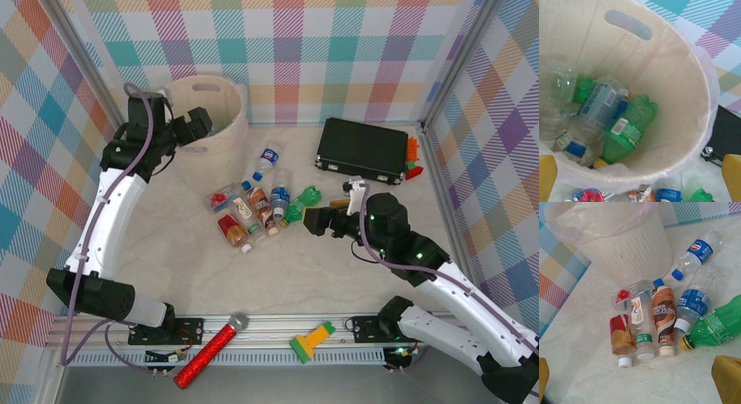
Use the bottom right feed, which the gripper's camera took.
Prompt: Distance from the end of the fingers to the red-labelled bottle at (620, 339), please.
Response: 0.306 m

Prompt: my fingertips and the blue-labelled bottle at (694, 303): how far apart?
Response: 0.282 m

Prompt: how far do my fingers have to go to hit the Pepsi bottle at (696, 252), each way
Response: 0.176 m right; 0.004 m up; 0.370 m forward

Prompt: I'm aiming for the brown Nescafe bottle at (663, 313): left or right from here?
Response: right

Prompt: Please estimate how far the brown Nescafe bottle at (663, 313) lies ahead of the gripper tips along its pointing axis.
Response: 0.257 m

